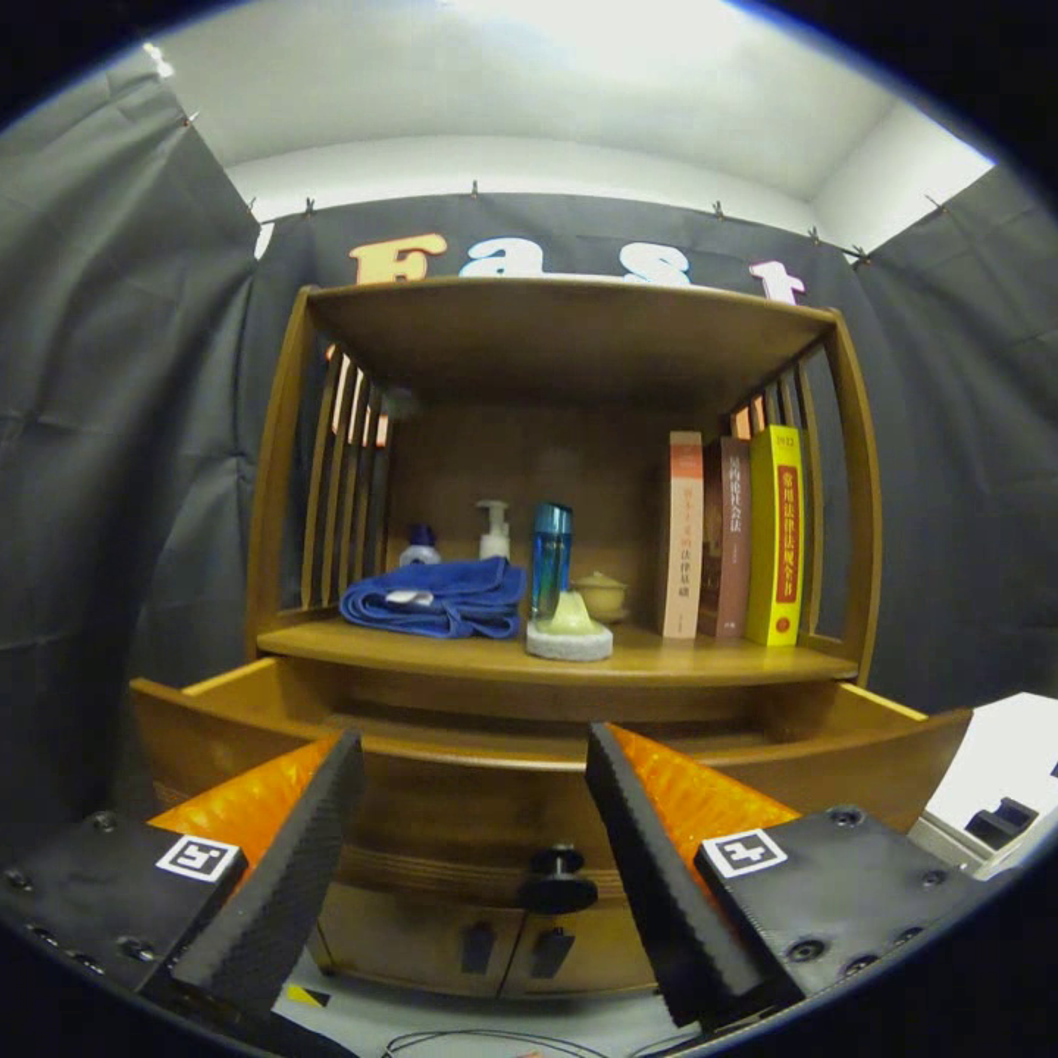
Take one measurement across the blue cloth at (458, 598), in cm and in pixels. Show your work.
Physical size ≈ 19.6 cm
Edges: (343, 598), (522, 598)
Size in the image = 522 - 343 = 179 px
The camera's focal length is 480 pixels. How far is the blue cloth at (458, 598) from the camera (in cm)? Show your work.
Depth = focal length × physical size / size in the image = 480 × 19.6 / 179 = 52.6 cm
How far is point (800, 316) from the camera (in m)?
0.356
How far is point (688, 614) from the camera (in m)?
0.526
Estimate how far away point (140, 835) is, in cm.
6.1
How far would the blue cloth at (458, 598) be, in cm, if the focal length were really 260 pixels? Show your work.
Depth = focal length × physical size / size in the image = 260 × 19.6 / 179 = 28.5 cm
